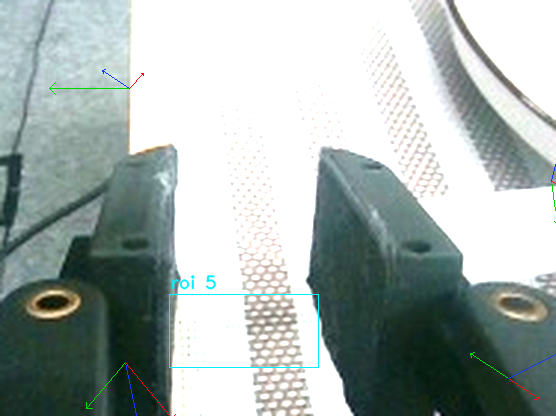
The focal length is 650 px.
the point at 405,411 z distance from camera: 0.08 m
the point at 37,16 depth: 1.24 m
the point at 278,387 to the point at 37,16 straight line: 1.27 m
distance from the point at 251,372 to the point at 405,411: 0.06 m
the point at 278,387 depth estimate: 0.14 m
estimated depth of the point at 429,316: 0.08 m
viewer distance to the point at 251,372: 0.14 m
